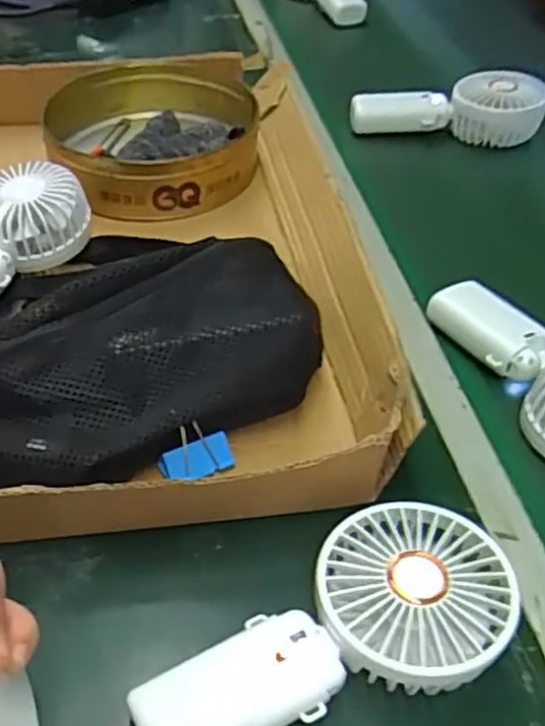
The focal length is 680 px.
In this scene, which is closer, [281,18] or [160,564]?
[160,564]

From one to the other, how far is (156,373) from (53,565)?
0.406ft

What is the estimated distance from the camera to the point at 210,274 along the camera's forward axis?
0.435m

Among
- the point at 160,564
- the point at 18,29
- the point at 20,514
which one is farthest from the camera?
the point at 18,29

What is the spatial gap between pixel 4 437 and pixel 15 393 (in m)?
0.026

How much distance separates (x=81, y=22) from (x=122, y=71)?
0.267m

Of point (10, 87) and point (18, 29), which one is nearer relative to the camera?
point (10, 87)

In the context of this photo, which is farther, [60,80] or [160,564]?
[60,80]

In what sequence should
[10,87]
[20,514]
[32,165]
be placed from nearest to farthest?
[20,514], [32,165], [10,87]

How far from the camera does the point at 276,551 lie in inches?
14.26

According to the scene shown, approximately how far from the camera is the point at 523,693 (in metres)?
0.315

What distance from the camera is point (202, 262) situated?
0.433 m

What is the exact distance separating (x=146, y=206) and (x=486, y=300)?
0.909ft

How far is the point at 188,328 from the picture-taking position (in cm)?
41.5

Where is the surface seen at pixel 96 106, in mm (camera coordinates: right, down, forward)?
(-179, -243, 702)

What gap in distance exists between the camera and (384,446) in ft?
1.167

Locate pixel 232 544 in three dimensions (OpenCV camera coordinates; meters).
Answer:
(-0.023, 0.102, 0.364)

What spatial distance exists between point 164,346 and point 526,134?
0.502 meters

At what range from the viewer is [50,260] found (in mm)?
510

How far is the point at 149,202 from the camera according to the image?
0.583 meters

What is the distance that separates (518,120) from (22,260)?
0.494 meters

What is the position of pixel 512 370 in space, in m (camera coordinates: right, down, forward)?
(0.156, 0.011, 0.486)

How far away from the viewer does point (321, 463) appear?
0.344 meters
